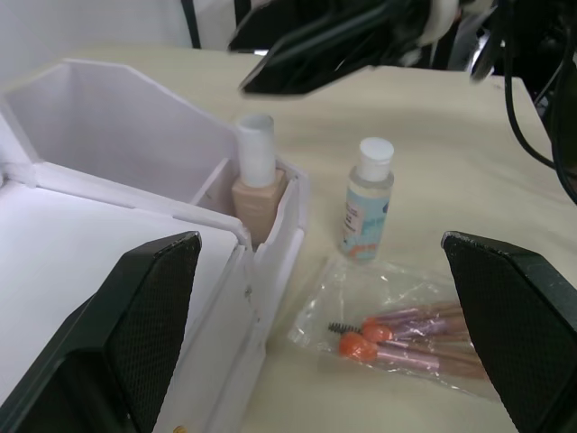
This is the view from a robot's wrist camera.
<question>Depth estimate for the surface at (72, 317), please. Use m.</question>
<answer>0.061 meters.</answer>
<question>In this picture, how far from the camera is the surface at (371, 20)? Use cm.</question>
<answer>13.4 centimeters.</answer>
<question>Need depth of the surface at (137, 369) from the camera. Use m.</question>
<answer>0.062 meters.</answer>
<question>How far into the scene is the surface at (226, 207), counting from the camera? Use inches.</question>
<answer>10.4 inches.</answer>
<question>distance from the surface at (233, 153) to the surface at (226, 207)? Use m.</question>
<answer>0.040 meters.</answer>
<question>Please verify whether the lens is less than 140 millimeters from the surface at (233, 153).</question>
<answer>No.</answer>
